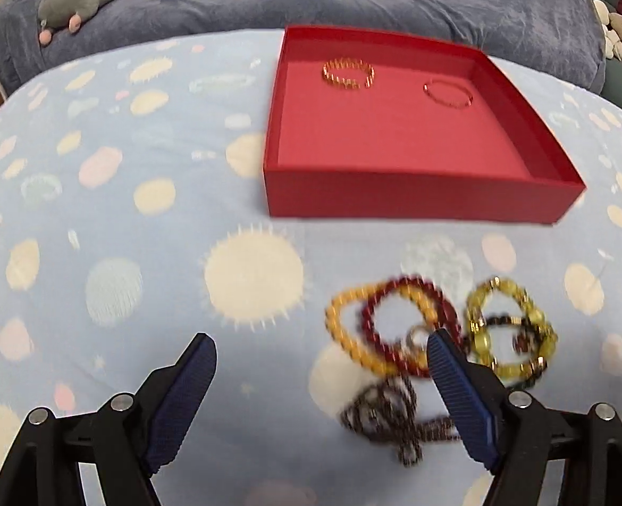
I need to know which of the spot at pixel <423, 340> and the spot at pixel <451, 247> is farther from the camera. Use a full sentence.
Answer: From the camera's viewpoint, the farther of the spot at pixel <423, 340> and the spot at pixel <451, 247> is the spot at pixel <451, 247>.
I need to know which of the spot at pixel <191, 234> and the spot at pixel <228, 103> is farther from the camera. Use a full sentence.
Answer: From the camera's viewpoint, the farther of the spot at pixel <191, 234> and the spot at pixel <228, 103> is the spot at pixel <228, 103>.
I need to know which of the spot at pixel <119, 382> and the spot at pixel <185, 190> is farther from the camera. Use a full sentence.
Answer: From the camera's viewpoint, the farther of the spot at pixel <119, 382> and the spot at pixel <185, 190> is the spot at pixel <185, 190>.
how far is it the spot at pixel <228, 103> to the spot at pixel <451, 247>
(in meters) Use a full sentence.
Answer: Taking depth into account, the spot at pixel <228, 103> and the spot at pixel <451, 247> are 0.244 m apart.
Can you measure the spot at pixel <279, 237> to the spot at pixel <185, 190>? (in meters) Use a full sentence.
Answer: The direct distance between the spot at pixel <279, 237> and the spot at pixel <185, 190> works out to 0.085 m.
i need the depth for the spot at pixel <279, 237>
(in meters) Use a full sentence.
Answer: The camera sees the spot at pixel <279, 237> at a depth of 0.212 m.
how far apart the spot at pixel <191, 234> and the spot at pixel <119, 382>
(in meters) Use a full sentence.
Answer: The real-world distance between the spot at pixel <191, 234> and the spot at pixel <119, 382> is approximately 0.107 m.
